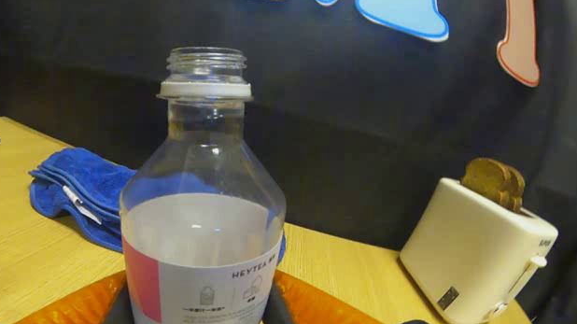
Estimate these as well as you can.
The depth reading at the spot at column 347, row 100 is 15 inches.
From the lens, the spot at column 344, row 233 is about 17 inches away.
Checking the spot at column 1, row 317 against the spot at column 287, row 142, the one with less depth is the spot at column 1, row 317.
